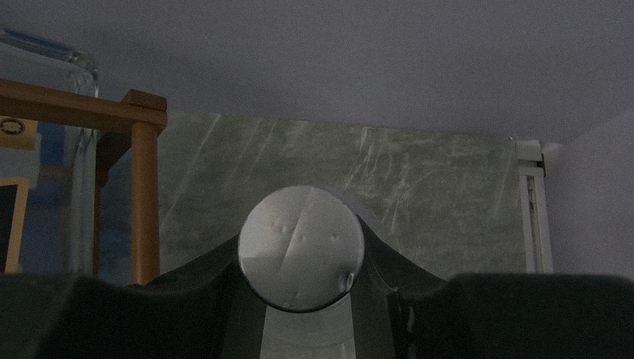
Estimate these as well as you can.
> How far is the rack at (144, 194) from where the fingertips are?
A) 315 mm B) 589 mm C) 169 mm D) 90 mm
D) 90 mm
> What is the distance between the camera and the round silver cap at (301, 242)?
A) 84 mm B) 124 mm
A) 84 mm
